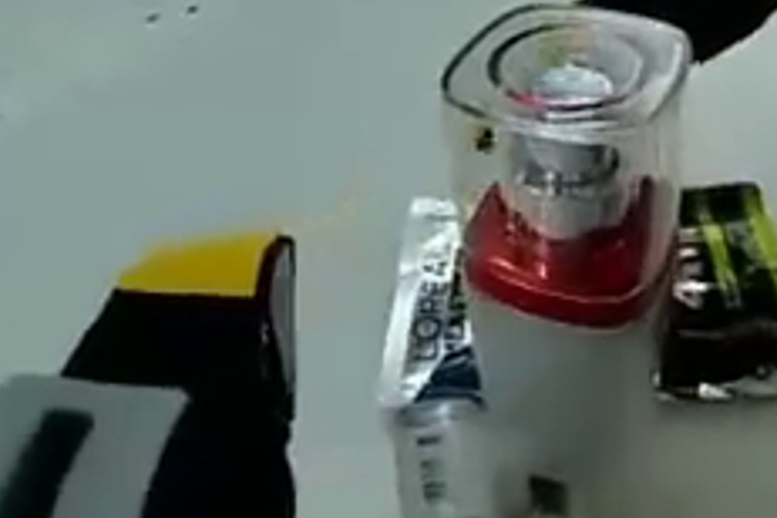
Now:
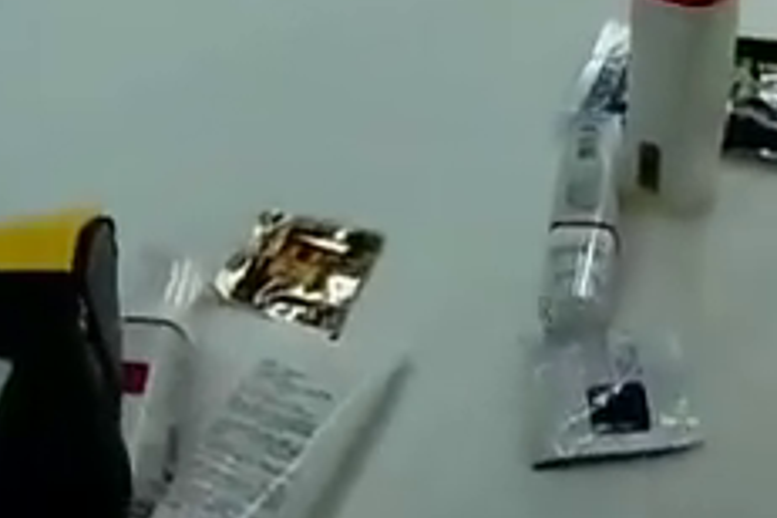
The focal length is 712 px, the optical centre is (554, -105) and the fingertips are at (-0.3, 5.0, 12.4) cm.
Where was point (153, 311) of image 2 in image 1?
out of view
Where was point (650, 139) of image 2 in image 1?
[546, 474]
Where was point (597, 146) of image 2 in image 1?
[451, 474]
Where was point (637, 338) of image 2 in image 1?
out of view
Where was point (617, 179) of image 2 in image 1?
[504, 516]
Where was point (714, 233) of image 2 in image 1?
out of view
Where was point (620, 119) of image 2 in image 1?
[477, 407]
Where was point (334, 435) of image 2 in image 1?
out of view
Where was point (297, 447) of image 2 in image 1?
out of view
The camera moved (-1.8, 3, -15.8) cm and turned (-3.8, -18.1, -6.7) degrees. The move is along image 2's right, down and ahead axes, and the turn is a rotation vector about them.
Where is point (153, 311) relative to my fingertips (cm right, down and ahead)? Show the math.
Same point in image 1: out of view, so can't triangulate
Estimated depth ≈ 21.1 cm
Right of the camera ≈ -15.8 cm
Down from the camera ≈ 16.4 cm
Offset = (right, down, depth) - fingertips = (-15.8, 16.4, 21.1) - (-0.3, 5.0, 12.4) = (-15.5, 11.4, 8.7) cm
Would closing now pinch that exact spot? no
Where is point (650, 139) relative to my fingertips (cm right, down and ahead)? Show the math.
Same point in image 1: (546, 474)
Lens distortion: too large to triangulate
Estimated depth ≈ 30.0 cm
Right of the camera ≈ 4.3 cm
Down from the camera ≈ 10.8 cm
Offset = (right, down, depth) - fingertips = (4.3, 10.8, 30.0) - (-0.3, 5.0, 12.4) = (4.6, 5.8, 17.6) cm
Would closing now pinch that exact spot? no
